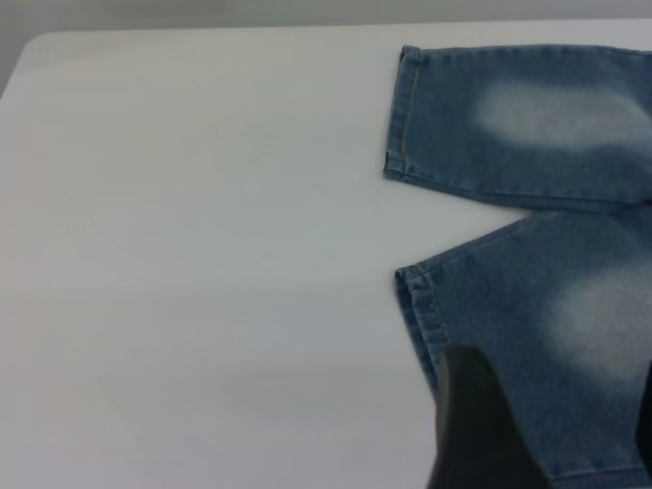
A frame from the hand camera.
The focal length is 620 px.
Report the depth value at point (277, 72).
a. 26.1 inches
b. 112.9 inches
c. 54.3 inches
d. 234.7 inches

a

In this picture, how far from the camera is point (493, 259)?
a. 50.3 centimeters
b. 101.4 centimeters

a

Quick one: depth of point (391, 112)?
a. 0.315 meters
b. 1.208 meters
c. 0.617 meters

c

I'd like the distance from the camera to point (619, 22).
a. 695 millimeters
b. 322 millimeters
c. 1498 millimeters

a

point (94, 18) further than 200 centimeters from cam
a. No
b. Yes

a

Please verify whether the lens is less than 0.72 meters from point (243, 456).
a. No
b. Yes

b

